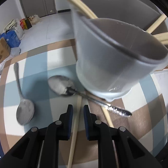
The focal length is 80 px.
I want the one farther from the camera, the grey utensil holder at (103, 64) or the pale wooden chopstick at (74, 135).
The pale wooden chopstick is more distant.
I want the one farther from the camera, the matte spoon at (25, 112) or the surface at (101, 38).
The matte spoon at (25, 112) is more distant.
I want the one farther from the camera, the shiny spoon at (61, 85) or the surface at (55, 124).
The shiny spoon at (61, 85) is more distant.
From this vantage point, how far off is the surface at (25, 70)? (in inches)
The surface at (25, 70) sits about 5.8 inches away.
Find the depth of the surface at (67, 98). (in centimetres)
I'd estimate 12.9 centimetres.
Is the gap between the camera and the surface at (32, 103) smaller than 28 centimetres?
Yep.
